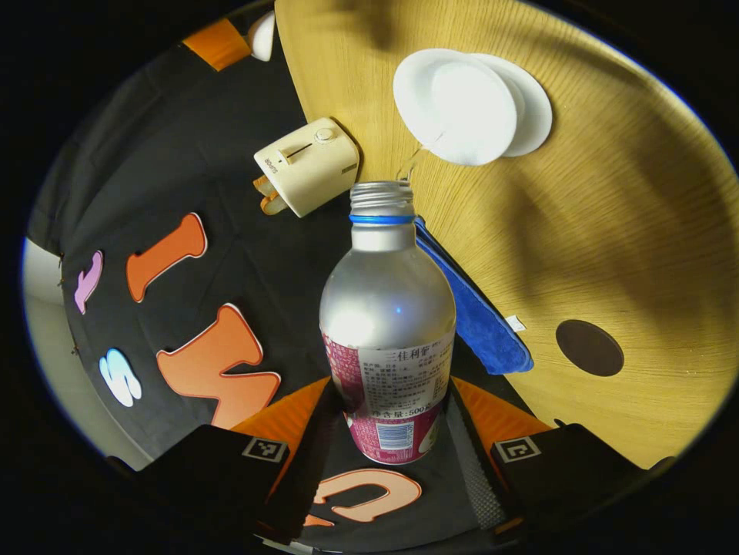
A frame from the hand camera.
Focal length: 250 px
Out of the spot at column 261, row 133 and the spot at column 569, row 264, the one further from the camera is the spot at column 261, row 133.
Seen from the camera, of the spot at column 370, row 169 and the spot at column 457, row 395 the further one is the spot at column 370, row 169.
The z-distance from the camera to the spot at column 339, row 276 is 99 millimeters.
